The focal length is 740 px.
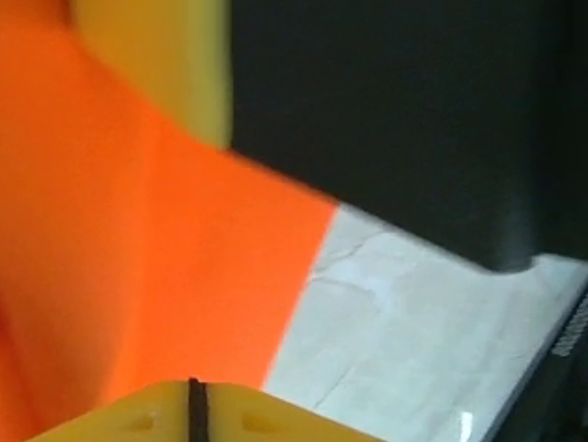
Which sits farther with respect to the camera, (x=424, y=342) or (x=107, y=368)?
(x=424, y=342)

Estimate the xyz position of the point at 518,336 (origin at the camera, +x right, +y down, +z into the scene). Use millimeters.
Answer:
(85, 44, 303)

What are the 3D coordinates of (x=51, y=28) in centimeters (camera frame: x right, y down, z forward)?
(-3.5, -2.8, 10.2)

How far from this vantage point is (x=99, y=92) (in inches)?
4.40

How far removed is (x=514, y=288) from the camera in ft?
0.944

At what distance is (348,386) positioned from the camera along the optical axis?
200mm

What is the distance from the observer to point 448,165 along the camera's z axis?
7.6 centimetres

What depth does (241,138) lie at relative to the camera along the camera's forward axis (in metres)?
0.082

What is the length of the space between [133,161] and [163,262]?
2.1 centimetres

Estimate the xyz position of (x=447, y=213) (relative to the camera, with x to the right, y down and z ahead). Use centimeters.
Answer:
(1.5, -0.1, 7.8)

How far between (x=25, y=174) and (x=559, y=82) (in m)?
0.072

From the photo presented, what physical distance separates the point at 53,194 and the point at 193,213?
0.033 meters

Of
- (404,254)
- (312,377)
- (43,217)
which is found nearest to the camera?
(43,217)

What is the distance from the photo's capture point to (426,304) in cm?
22.8

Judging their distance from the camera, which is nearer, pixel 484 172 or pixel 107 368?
pixel 484 172

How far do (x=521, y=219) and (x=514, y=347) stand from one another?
0.238 metres

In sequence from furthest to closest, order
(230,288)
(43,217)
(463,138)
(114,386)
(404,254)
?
(404,254) → (230,288) → (114,386) → (43,217) → (463,138)

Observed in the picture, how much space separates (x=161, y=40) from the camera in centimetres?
8.5

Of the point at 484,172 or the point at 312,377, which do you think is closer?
the point at 484,172

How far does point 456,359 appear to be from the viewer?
256mm

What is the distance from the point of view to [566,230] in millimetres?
80

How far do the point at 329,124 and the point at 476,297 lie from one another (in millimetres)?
194

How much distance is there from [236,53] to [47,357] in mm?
64
